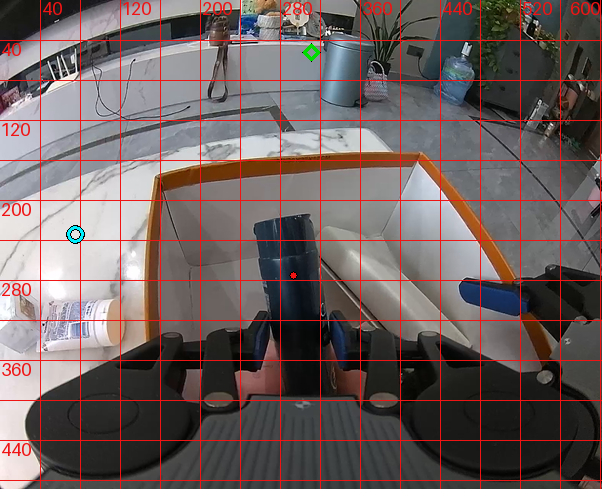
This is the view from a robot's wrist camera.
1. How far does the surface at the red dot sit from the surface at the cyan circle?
309 mm.
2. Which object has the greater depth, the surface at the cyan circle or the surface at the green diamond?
The surface at the green diamond.
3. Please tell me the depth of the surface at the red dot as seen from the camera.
125 mm.
